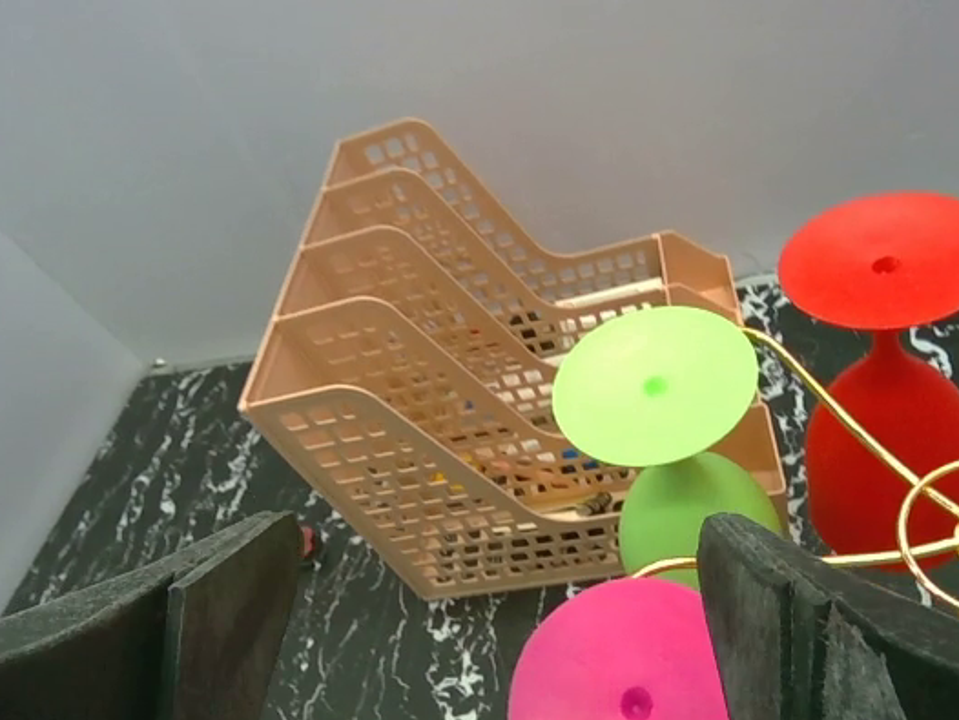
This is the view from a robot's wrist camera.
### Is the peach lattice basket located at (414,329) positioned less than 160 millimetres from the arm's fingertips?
nope

